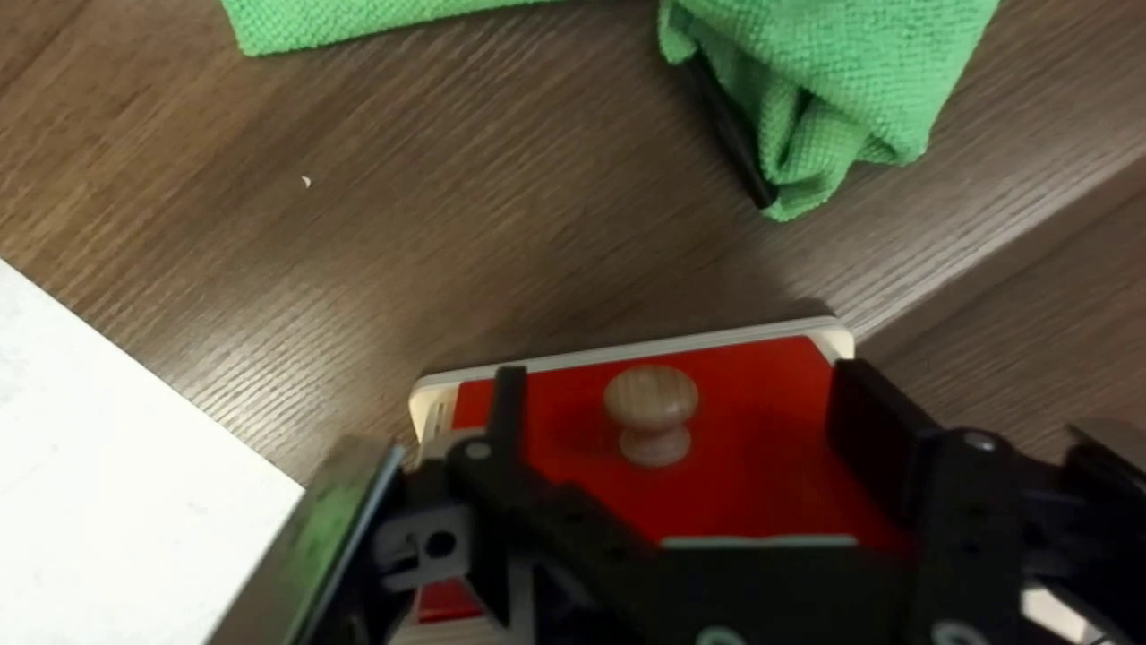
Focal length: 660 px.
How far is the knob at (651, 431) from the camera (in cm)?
17.3
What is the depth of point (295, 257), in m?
0.205
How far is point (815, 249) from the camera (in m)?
0.206
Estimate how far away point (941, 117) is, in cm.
18.7
